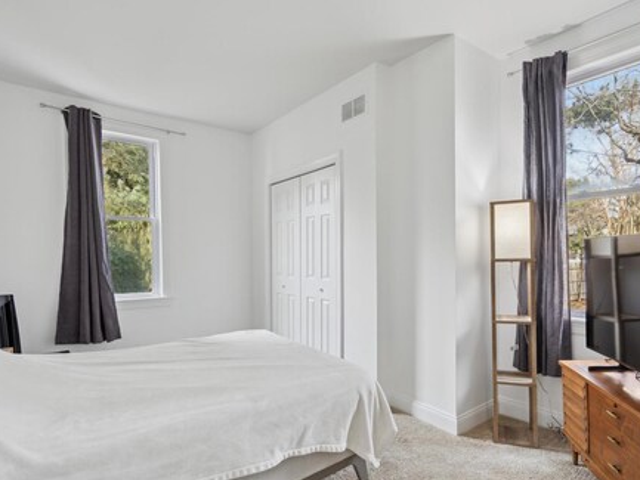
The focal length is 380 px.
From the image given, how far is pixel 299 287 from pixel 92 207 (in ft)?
6.76

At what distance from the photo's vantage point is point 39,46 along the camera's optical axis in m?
2.89

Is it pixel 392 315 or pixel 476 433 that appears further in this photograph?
pixel 392 315

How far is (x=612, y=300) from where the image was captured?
189 cm

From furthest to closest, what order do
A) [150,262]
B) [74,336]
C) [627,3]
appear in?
[150,262] > [74,336] > [627,3]

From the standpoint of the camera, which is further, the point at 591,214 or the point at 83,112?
the point at 83,112

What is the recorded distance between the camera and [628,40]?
2235 mm

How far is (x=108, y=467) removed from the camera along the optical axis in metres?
1.24

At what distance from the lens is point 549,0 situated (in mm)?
2237

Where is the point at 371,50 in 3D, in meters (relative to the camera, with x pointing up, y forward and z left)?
(1.42, 2.87, -0.41)

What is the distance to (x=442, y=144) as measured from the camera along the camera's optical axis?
269 centimetres

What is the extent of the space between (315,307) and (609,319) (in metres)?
2.41

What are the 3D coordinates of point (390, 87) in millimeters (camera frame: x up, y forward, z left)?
(1238, 3089, -597)

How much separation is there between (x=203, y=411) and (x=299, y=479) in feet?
1.98

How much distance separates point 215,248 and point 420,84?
2.91 m

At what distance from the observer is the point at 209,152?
4.52 metres

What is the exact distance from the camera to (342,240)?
3353 millimetres

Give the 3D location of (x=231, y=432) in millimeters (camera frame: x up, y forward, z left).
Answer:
(-765, 1487, 344)

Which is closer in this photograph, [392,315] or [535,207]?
[535,207]

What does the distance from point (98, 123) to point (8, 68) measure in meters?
0.71

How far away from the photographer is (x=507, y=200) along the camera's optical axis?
2.72 m

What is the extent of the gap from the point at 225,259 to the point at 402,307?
2449mm

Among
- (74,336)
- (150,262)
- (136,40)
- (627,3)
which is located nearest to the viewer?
(627,3)
